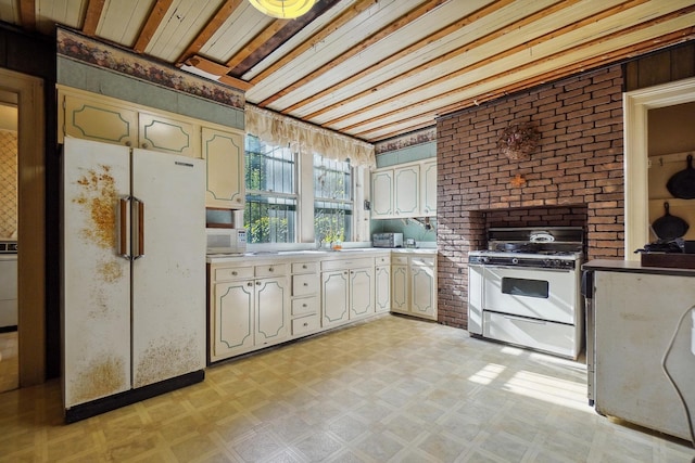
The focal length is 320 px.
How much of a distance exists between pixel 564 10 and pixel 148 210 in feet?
10.2

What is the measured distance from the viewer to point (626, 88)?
277cm

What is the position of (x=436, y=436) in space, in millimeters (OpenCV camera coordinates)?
(490, 1137, 1792)

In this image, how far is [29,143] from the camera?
241 centimetres

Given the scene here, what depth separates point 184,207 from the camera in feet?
7.86

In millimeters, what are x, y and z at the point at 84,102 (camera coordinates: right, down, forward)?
(-1962, -963, 2410)

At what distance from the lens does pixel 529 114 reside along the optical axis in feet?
11.0

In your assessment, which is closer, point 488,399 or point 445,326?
point 488,399

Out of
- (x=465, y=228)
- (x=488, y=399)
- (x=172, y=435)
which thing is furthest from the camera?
(x=465, y=228)

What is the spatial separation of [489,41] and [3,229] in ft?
19.4

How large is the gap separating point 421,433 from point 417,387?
1.81 ft

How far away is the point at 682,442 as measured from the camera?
1.72 metres

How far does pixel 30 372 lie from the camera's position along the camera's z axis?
2443 mm

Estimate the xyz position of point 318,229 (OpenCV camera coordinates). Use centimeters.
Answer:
(-41, -3, 457)

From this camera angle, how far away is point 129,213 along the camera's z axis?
2.14 meters

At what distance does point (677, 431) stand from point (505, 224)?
93.2 inches

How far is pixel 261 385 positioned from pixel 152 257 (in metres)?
1.22

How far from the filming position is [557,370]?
106 inches

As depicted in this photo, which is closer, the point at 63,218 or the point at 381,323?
the point at 63,218

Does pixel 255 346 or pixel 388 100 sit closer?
pixel 255 346

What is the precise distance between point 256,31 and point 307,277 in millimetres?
2242

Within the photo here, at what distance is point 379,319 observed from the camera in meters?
4.27

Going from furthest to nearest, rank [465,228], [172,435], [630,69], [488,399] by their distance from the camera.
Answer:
[465,228], [630,69], [488,399], [172,435]
